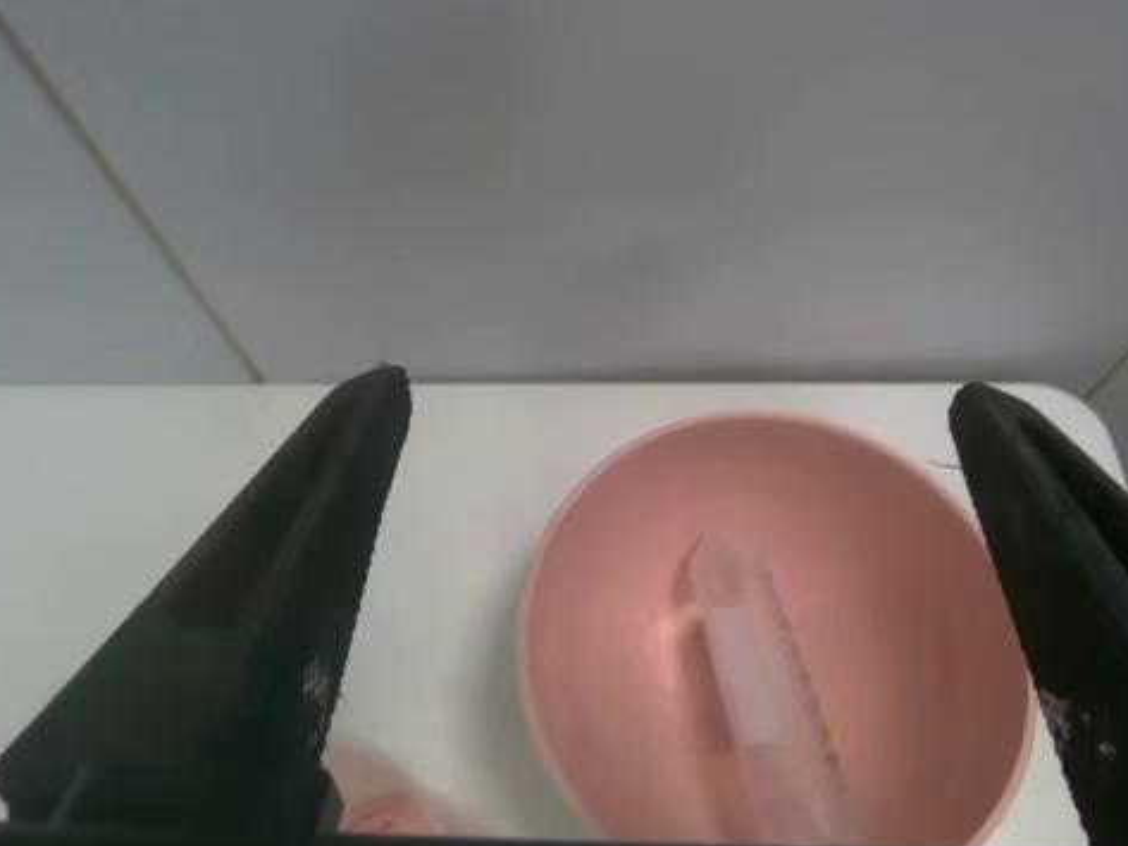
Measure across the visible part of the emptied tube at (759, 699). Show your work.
Real span: about 3.3 cm
Edge pixels: (723, 709), (810, 685)
Span in the image = sqrt((810 - 723)^2 + (709 - 685)^2) = 90 px
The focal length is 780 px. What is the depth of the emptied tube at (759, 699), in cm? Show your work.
Depth = focal length * real span / span in the image = 780 * 3.3 / 90 = 28.6 cm
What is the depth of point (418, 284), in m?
0.304
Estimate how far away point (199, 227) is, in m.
0.277
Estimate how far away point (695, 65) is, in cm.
22.3
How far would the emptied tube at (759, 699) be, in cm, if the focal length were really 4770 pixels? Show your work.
Depth = focal length * real span / span in the image = 4770 * 3.3 / 90 = 174.9 cm
